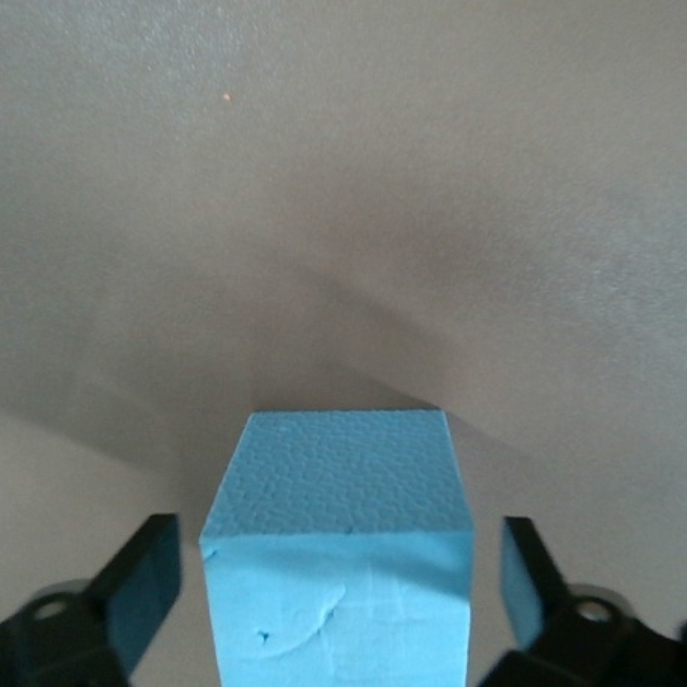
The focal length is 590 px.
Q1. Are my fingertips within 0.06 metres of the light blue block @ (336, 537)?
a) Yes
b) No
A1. a)

